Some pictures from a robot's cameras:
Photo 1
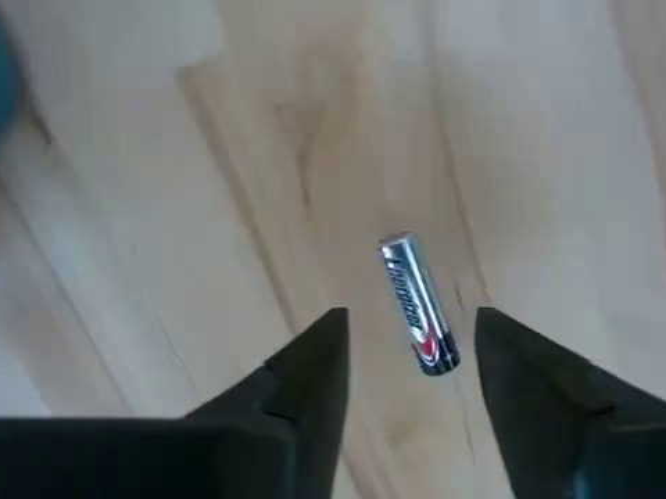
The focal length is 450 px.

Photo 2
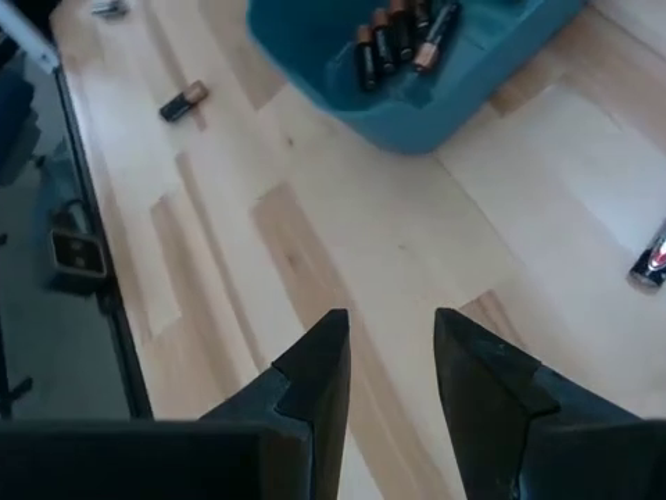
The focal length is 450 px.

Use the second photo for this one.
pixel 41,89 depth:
569 millimetres
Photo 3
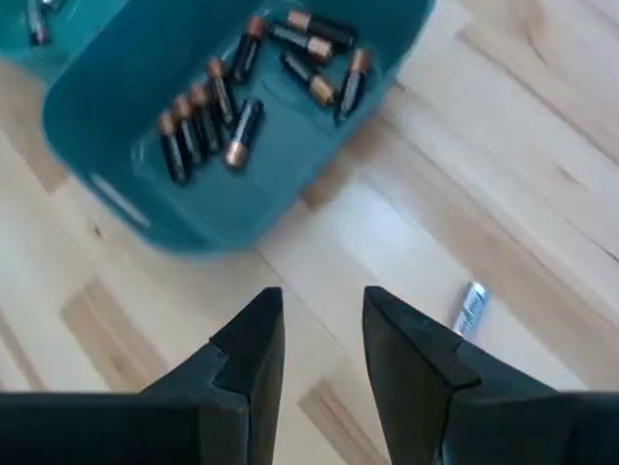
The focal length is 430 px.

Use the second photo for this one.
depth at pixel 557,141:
248 millimetres
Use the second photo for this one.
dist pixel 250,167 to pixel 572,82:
228 millimetres
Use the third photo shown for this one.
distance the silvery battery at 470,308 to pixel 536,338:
42 millimetres
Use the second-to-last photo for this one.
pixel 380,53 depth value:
303 millimetres
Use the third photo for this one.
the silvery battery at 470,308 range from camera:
253 millimetres
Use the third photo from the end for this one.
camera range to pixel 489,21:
135 millimetres
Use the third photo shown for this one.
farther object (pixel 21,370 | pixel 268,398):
pixel 21,370
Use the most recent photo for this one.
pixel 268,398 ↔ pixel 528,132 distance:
268 millimetres
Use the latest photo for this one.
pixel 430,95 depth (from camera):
294 millimetres
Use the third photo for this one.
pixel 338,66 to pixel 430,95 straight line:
65 millimetres
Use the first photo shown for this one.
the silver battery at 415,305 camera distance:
153 millimetres
